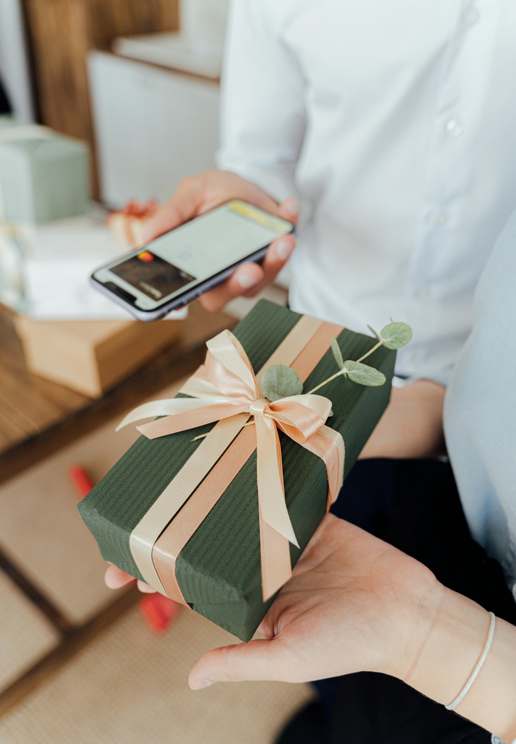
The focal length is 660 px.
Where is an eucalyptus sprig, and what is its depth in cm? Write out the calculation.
Pixel: (348, 368)
Opposite edges: (192, 440), (410, 337)
Apparent size = √((410 - 192)² + (440 - 337)²) = 241 px
Real size ≈ 12.0 cm
Distance = focal length × real size / apparent size = 660 × 12.0 / 241 = 32.9 cm
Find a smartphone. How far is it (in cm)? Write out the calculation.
Pixel: (189, 259)
Opposite edges: (110, 296), (278, 217)
Apparent size = √((278 - 110)² + (296 - 217)²) = 186 px
Real size ≈ 12.9 cm
Distance = focal length × real size / apparent size = 660 × 12.9 / 186 = 45.8 cm
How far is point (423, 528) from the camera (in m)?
0.38
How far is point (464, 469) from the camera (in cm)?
35.5
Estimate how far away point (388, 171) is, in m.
0.46
